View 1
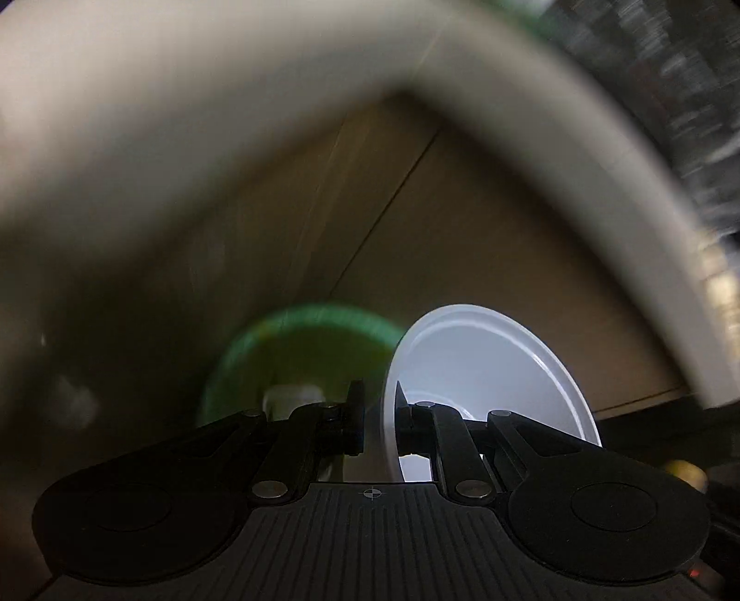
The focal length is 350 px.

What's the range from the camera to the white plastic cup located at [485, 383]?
about 18.4 cm

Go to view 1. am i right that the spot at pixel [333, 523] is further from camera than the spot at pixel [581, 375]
no

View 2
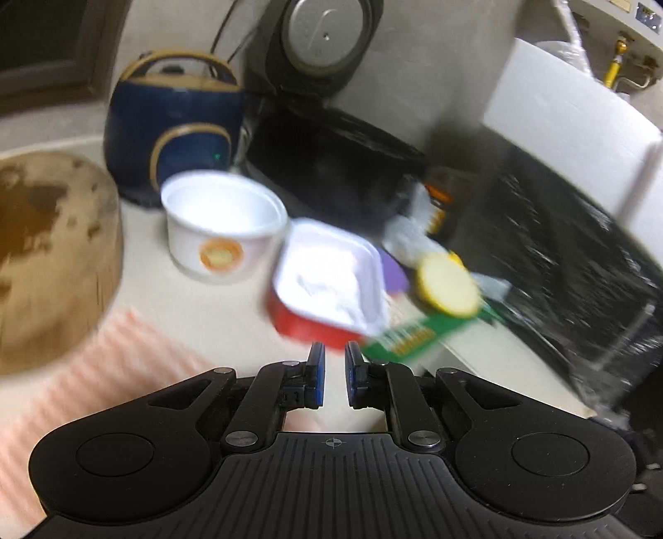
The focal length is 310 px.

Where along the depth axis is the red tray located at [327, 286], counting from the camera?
about 40.4 cm

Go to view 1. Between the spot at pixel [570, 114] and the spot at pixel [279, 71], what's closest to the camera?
the spot at pixel [279, 71]

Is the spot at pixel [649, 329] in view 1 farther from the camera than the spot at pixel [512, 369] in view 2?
no

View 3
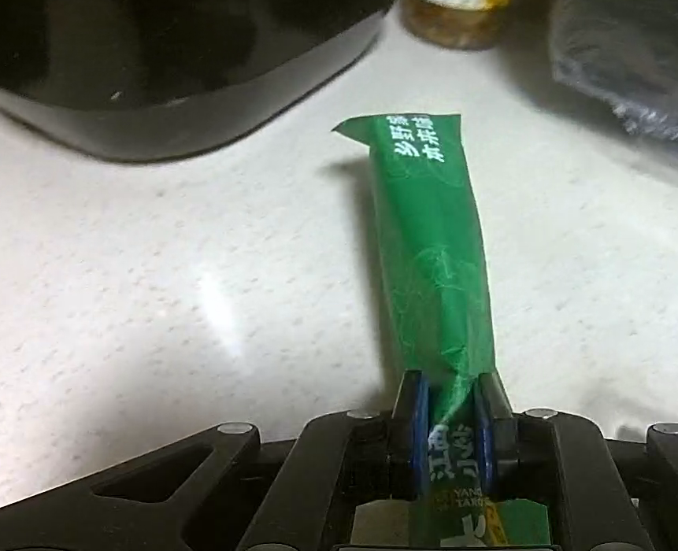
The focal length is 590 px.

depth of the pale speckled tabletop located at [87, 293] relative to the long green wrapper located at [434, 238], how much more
about 6.2 cm

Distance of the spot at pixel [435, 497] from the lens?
about 12.9 cm

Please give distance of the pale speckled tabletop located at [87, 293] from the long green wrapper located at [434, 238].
about 15.3 cm

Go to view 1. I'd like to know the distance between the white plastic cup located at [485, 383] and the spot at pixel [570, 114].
about 16.6 cm

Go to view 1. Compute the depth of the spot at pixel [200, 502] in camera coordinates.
about 5.1 cm

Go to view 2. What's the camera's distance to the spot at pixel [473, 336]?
about 43.5 cm

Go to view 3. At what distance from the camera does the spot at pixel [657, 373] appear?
about 20.0 cm

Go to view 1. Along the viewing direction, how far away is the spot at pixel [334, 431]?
about 9.5 cm

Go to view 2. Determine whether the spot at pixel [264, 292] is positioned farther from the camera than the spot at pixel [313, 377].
yes

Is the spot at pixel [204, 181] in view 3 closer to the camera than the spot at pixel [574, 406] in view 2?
yes

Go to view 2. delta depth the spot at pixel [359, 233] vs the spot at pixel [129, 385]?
about 30.2 cm

